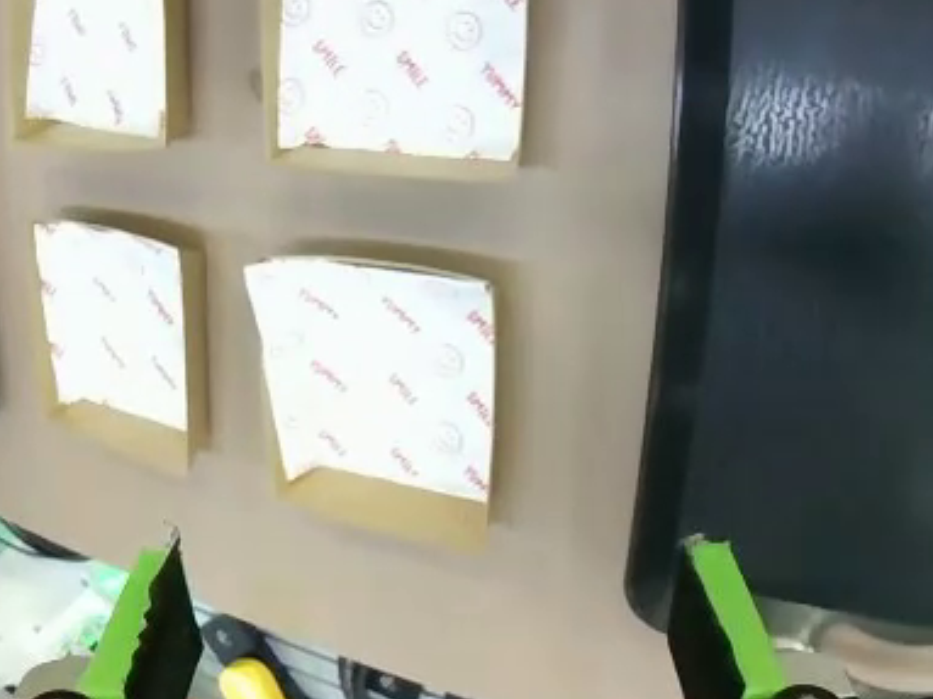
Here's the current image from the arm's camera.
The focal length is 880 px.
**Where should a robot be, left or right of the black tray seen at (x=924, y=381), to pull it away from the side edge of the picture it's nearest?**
left

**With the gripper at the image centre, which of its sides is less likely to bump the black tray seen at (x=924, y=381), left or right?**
left

